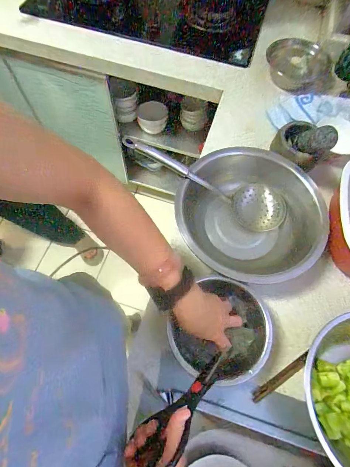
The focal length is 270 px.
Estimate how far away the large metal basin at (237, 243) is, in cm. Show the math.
Edge pixels: (174, 215), (328, 216)
Actual span ≈ 30.7 cm
Apparent span = √((328 − 174)² + (216 − 215)²) = 154 px
Depth = focal length × actual span ÷ apparent span = 270 × 30.7 ÷ 154 = 53.8 cm
